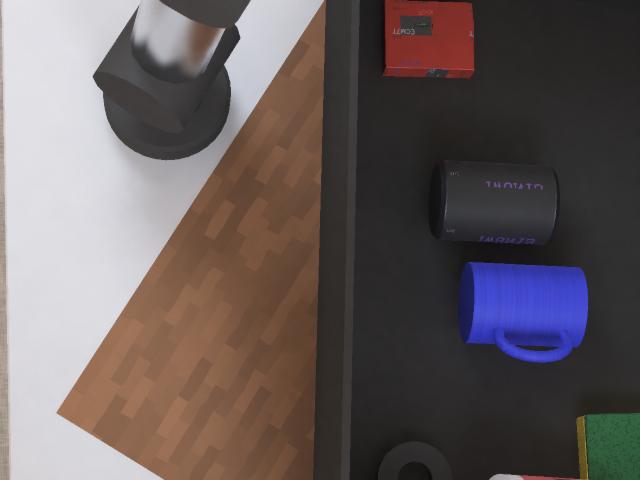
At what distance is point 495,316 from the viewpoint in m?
1.273

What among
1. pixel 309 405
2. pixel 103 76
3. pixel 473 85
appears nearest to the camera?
pixel 103 76

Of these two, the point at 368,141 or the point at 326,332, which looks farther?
the point at 368,141

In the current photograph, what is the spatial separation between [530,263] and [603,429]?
17.2cm

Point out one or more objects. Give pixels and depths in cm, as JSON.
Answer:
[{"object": "box", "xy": [427, 39], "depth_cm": 137.3}]

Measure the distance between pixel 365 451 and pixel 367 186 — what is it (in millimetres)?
251

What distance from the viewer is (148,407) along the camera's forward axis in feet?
4.246

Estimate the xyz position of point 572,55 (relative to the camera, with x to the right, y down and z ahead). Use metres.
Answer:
(0.250, -0.183, 1.412)

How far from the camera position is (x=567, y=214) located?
4.508ft

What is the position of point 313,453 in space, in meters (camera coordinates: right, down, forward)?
(-0.006, 0.195, 1.300)

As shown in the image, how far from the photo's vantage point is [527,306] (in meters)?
1.274

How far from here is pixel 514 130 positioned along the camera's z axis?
1388 mm

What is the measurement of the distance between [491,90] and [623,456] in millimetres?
373

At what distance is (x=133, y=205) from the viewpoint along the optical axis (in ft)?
4.381

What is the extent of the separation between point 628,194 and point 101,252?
50.9 centimetres

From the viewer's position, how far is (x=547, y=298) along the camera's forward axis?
127.6 cm

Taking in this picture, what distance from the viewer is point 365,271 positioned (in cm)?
134.1

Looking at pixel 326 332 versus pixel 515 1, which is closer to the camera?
pixel 326 332
